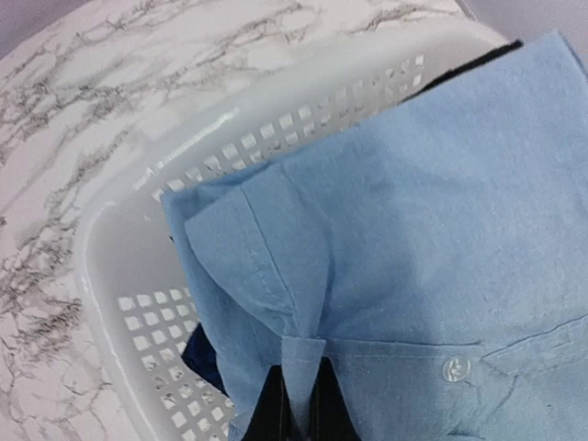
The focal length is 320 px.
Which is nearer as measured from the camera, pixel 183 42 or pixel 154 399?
pixel 154 399

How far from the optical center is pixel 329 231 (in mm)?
138

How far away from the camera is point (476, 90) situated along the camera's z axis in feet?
0.42

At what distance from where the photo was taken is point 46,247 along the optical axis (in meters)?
0.25

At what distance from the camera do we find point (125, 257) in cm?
14.4

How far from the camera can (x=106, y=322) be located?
12.4 cm

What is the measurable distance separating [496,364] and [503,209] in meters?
0.08

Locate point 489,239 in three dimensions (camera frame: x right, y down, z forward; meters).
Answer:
(0.095, 0.010, 0.127)

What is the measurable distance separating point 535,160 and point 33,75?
1.764 ft

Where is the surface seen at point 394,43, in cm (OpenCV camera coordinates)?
(5.6, -9.1, 14.2)

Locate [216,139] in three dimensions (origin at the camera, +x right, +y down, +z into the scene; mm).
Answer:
(-32, -36, 140)

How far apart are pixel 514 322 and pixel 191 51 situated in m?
0.34

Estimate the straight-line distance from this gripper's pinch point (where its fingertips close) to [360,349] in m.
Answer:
0.05

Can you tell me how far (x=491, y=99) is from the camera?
12.6 cm

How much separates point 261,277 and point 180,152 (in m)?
0.07

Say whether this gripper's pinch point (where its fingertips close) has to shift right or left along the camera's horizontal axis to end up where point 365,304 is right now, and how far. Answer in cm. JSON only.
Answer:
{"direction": "right", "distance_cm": 3.4}

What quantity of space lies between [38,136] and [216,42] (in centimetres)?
23.4

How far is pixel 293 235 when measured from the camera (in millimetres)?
131

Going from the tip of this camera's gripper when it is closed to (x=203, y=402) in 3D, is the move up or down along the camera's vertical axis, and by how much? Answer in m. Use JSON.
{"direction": "down", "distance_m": 0.047}

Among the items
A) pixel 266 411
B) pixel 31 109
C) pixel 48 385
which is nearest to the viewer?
pixel 266 411

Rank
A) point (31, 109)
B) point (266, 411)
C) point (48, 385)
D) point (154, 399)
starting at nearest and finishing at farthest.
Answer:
point (266, 411) < point (154, 399) < point (48, 385) < point (31, 109)

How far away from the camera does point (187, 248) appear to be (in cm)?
14.3

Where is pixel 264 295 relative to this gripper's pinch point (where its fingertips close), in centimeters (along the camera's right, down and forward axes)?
(-1.0, -2.0, 3.3)

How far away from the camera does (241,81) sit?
0.26 m

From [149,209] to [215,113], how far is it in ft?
0.18

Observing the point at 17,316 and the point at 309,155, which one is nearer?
the point at 309,155
